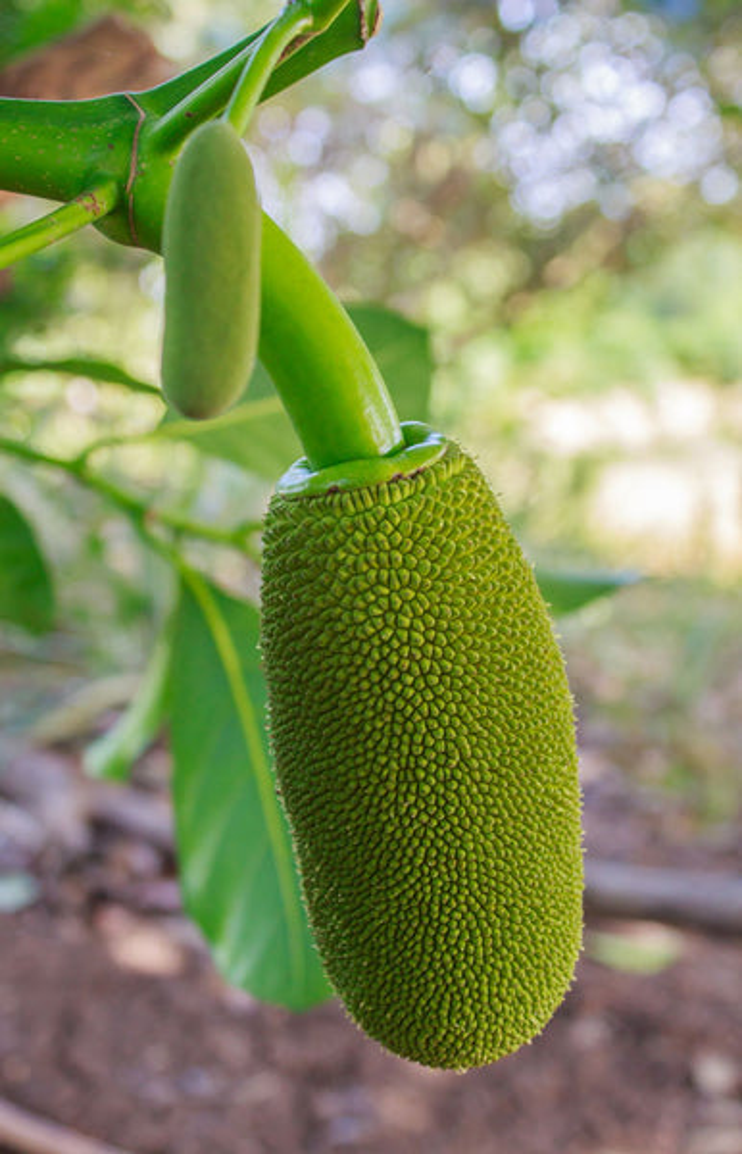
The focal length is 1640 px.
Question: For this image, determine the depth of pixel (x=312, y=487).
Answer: approximately 36.5 cm

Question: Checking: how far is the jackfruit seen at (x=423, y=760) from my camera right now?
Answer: approximately 36.6 cm

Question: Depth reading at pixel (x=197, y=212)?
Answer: approximately 28.8 cm

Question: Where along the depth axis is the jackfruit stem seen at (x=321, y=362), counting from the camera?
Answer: approximately 35.4 cm

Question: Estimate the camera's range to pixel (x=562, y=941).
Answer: approximately 39.0 cm

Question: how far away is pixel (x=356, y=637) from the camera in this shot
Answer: approximately 36.5 cm

